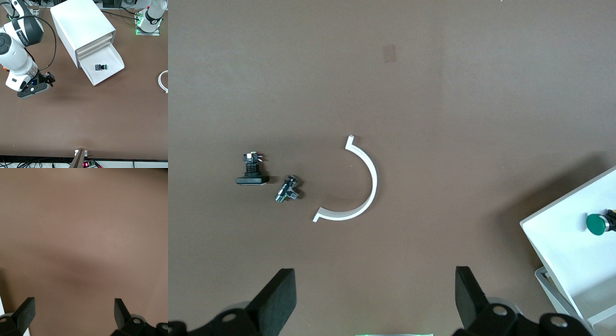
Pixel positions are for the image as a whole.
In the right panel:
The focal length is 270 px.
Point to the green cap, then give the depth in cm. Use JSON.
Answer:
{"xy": [597, 222], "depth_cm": 49.8}

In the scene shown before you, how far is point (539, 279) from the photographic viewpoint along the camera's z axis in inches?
23.49

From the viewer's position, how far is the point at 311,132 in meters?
0.529

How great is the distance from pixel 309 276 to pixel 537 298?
1.759 feet

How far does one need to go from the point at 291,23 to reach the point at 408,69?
224 millimetres

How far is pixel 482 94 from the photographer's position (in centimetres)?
51.2

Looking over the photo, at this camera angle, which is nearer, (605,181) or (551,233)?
(605,181)

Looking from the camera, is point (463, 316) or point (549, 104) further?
point (549, 104)

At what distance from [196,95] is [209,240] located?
0.306 meters

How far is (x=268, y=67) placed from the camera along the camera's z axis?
0.496m

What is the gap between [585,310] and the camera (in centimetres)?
50.5

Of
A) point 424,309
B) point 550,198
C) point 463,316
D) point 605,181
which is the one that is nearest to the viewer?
point 463,316

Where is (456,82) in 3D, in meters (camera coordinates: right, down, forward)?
(0.116, -0.166, 0.506)

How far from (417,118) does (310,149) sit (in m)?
0.220

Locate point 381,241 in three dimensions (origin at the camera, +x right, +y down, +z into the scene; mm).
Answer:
(-29, 153, 594)

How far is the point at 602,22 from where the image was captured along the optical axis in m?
0.480

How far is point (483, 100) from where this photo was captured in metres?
0.515

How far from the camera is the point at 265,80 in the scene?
50.3 centimetres
